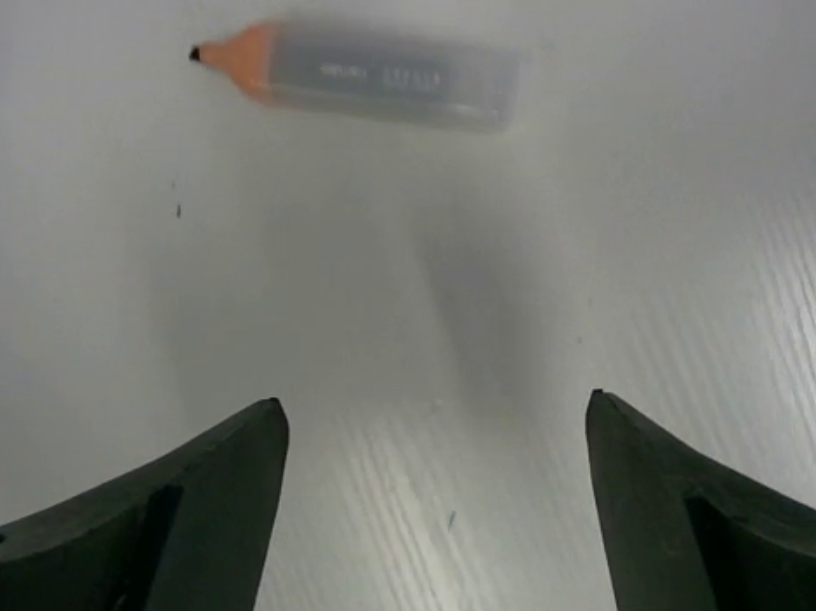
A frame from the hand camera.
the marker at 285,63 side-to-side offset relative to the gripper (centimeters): 4.6 left
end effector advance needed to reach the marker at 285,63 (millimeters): 109
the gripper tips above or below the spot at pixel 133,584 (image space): above
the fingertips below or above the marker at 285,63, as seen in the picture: below
